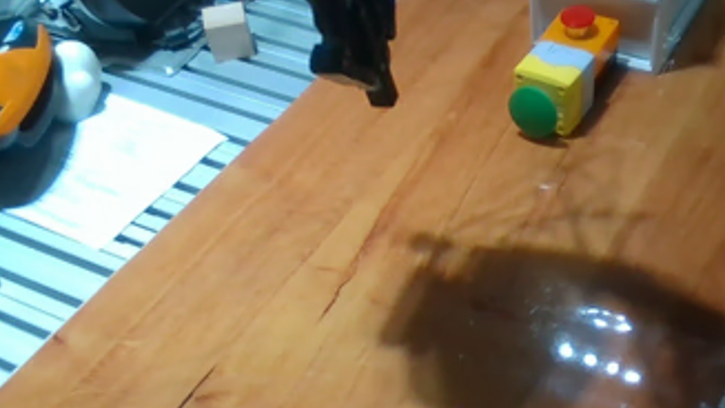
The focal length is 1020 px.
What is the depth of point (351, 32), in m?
0.757
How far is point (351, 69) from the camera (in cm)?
75.9
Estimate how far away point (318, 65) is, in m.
0.745
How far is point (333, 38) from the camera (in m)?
0.745
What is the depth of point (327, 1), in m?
0.727
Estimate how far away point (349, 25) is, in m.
0.752
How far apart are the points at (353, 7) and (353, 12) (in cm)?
0.3
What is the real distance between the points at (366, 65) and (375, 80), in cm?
1.9
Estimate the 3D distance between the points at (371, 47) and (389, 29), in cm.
4.7
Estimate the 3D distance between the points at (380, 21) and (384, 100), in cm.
6.9
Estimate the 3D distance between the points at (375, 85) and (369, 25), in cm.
5.7
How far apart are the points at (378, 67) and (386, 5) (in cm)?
5.3
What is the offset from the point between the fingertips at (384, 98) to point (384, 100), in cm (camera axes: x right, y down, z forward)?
0.2, 0.5, -1.6
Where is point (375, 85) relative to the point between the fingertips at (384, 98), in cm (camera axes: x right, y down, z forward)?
-0.3, -0.4, -3.4
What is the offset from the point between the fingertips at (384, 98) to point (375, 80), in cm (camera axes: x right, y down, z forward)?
-0.3, -0.7, -3.5
